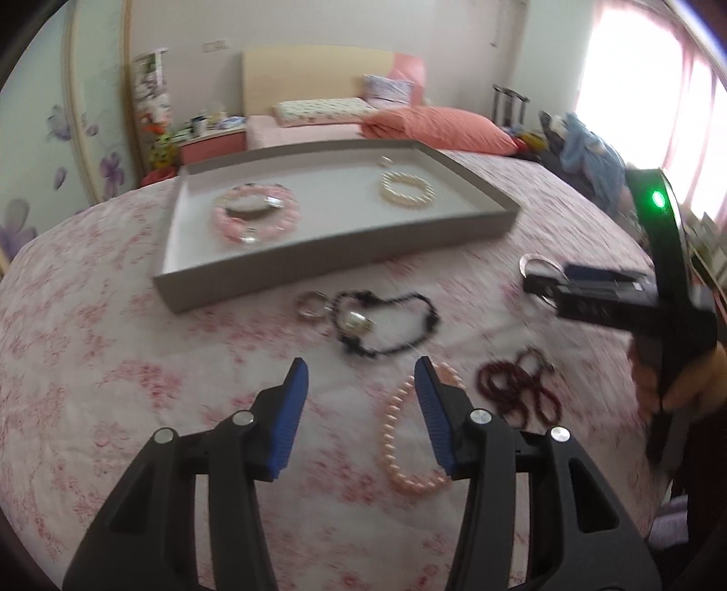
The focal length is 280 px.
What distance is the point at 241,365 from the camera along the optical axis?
144 mm

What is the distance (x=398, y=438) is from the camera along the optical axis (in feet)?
0.41

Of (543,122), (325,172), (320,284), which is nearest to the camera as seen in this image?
(320,284)

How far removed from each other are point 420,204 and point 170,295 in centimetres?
24.6

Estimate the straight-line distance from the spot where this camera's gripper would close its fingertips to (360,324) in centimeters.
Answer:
3.7

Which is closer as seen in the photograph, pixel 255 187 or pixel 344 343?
pixel 344 343

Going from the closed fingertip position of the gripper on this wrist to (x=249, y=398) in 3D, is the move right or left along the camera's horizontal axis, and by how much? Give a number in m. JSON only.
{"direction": "left", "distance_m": 0.059}

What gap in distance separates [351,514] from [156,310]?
0.583ft

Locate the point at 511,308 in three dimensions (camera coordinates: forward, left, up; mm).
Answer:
(195, -116, -9)

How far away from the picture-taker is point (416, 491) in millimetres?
106

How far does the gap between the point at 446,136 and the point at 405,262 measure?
1.15 metres

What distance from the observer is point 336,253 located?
18.5 centimetres

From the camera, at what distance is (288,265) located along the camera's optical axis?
0.17 meters

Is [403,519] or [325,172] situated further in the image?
[325,172]

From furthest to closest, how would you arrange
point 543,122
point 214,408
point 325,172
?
point 543,122 > point 325,172 > point 214,408

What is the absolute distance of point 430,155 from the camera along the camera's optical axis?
0.35 meters

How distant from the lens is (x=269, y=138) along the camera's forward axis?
1286 millimetres

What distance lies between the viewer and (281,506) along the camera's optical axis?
97 mm

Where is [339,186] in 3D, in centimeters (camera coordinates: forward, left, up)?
(29.2, 2.5, 12.1)

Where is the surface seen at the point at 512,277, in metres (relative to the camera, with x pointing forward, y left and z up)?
(0.220, -0.132, 0.017)

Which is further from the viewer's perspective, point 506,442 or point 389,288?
point 389,288

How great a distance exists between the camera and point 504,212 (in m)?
0.23

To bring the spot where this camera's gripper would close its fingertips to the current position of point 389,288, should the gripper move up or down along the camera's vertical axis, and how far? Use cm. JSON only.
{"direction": "up", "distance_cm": 4.0}

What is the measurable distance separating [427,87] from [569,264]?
2618 mm

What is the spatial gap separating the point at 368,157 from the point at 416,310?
0.26 meters

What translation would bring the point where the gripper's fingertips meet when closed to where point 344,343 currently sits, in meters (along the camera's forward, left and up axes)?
(0.027, 0.010, 0.008)

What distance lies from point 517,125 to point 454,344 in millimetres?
2777
